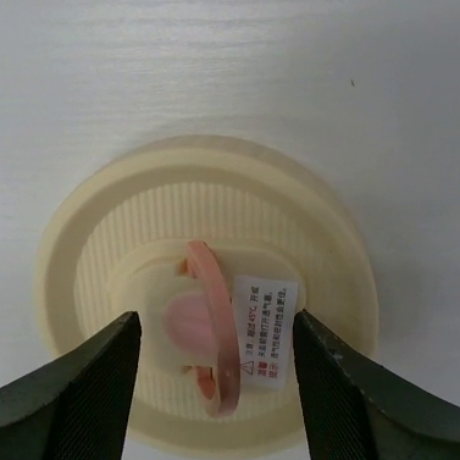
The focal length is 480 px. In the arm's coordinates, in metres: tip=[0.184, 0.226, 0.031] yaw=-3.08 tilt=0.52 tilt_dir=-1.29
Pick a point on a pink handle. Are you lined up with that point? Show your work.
Pink handle: pixel (219, 384)
Spot straight below the gripper: (213, 322)
Gap right in the picture ≈ 0.003 m
Gap up in the picture ≈ -0.015 m
Picture right, in the arm's axes = (cos(yaw), sin(yaw)) = (cos(-3.08), sin(-3.08)) = (-0.998, -0.062)
Picture up, in the arm's axes = (-sin(yaw), cos(yaw)) = (0.062, -0.998)
Move = gap right × picture right + gap up × picture up = 0.003 × (-0.998, -0.062) + (-0.015) × (0.062, -0.998) = (-0.004, 0.015) m
Goal = tip + move = (0.184, 0.226) + (-0.004, 0.015) = (0.180, 0.241) m
Distance to move = √((-0.004)² + 0.015²) = 0.016 m
Lined up (within 0.02 m)? 0.016 < 0.02, so yes
